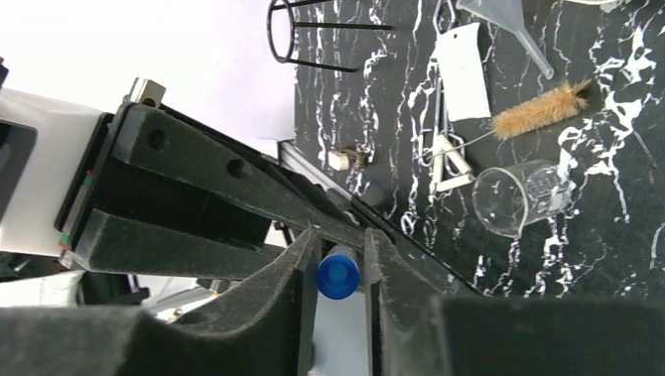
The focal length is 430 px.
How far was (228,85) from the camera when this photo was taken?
824mm

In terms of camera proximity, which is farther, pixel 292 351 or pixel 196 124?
pixel 196 124

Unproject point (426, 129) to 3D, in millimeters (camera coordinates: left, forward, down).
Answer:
(-115, 519, -72)

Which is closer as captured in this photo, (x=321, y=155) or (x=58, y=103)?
(x=58, y=103)

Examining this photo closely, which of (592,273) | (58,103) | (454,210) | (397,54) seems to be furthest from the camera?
(397,54)

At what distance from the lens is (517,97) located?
398 millimetres

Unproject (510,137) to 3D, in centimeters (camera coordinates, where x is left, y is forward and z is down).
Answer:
(-16.7, 39.2, -4.7)

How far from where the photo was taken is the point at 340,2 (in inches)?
25.10

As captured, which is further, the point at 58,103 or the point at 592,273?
the point at 592,273

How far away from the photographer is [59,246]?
17.5 cm

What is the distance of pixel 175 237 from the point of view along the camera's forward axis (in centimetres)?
17.5

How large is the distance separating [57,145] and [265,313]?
5.36 inches

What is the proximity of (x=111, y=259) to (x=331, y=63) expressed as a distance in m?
0.59

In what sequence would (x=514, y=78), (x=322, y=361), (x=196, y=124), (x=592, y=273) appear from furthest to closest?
(x=322, y=361) → (x=514, y=78) → (x=592, y=273) → (x=196, y=124)

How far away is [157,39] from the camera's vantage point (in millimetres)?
737

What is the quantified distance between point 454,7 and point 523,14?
3.49 inches

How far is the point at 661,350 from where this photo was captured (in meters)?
0.03

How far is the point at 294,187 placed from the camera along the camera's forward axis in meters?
0.22

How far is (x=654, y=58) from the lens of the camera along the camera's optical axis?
289 mm

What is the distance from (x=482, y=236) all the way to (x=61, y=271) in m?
0.39

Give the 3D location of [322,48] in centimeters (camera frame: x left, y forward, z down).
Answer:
(1.6, 71.2, -23.1)

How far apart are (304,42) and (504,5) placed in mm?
443

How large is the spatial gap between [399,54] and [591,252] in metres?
0.32
